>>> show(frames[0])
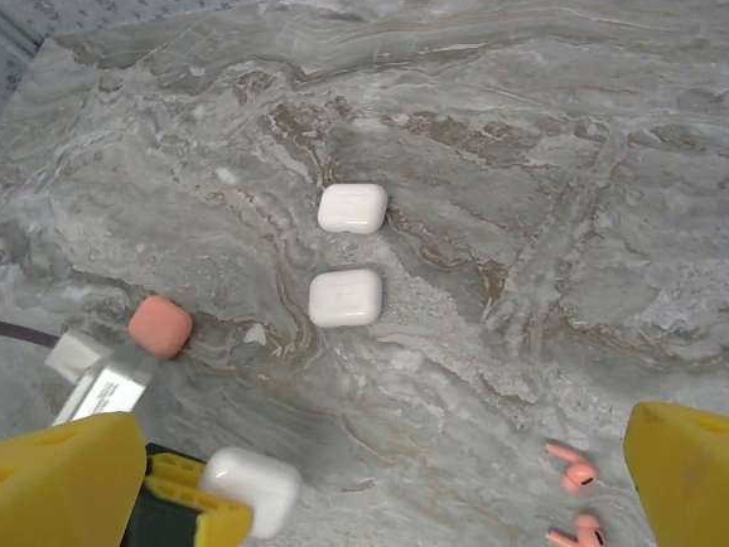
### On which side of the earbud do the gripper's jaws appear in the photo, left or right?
Left

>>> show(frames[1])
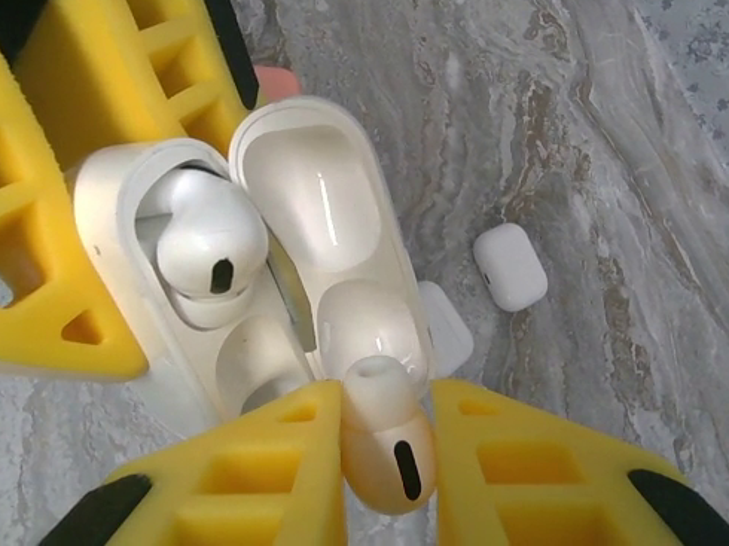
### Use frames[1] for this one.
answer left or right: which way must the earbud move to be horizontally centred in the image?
Right

